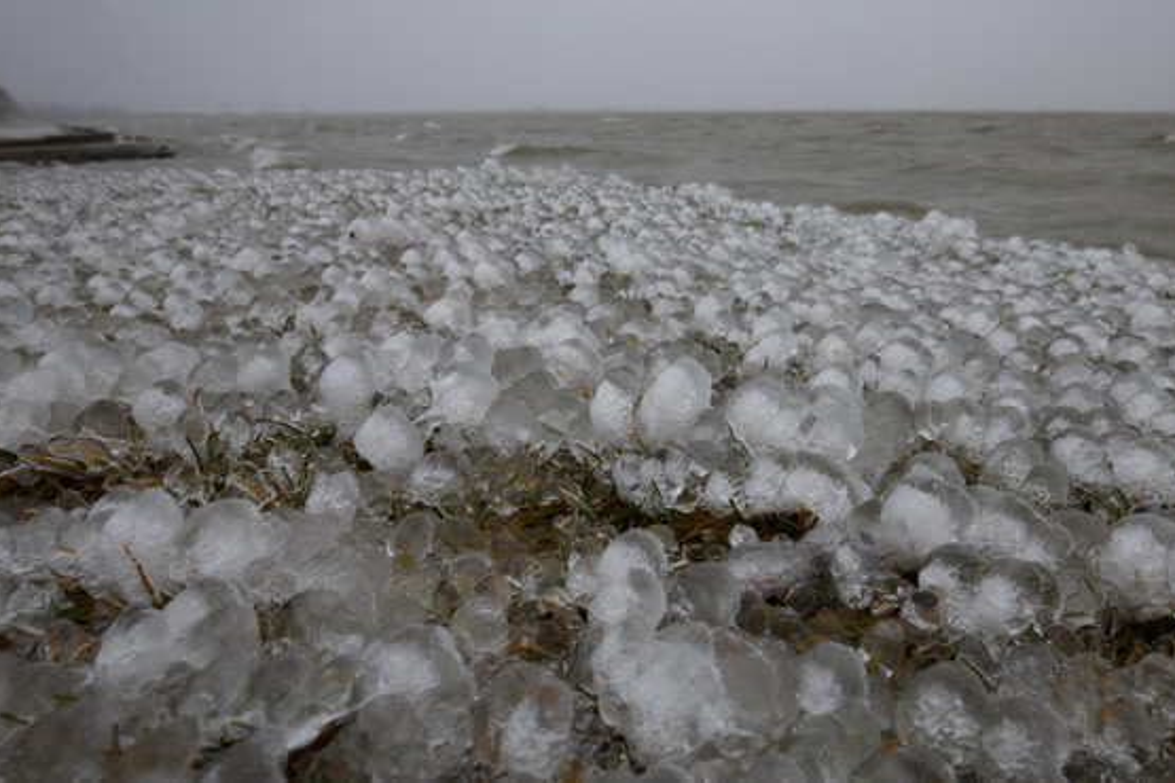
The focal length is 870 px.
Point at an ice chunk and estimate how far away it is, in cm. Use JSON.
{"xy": [185, 648], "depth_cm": 42.6}
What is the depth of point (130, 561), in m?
0.460
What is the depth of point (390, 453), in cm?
52.0
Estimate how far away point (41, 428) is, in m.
0.535
